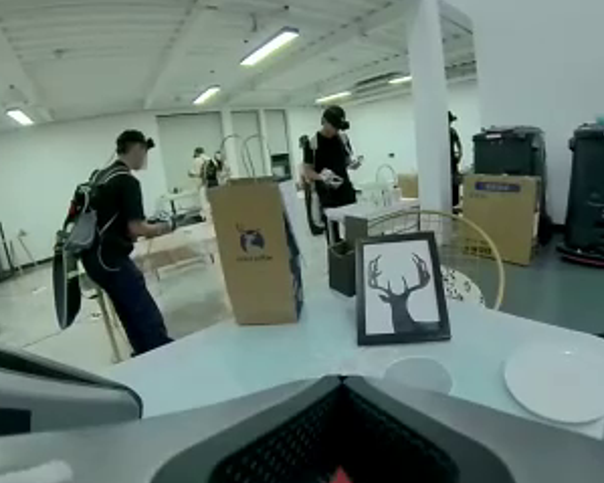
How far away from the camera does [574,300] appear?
1360mm

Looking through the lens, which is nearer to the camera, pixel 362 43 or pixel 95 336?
pixel 95 336

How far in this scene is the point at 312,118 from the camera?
5.191 meters

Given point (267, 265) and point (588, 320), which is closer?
point (267, 265)

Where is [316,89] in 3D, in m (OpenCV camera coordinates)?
(0.194, -2.627, 4.967)

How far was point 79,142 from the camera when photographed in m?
4.784

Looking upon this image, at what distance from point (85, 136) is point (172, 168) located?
1.721 metres

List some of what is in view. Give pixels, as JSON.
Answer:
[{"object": "cup", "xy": [419, 376]}]

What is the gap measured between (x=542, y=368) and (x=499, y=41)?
325.6 cm

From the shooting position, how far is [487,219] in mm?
2084

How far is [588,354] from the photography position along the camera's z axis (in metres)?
0.298

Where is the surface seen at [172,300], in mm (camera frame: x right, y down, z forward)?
(-1268, 570, 2922)

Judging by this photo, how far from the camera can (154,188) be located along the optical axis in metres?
5.215

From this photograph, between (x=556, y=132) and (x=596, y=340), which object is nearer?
(x=596, y=340)

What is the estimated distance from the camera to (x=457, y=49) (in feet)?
11.501

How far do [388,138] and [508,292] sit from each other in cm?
385.8

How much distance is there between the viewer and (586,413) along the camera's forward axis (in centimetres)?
22.4

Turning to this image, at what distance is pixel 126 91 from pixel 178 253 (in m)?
4.129
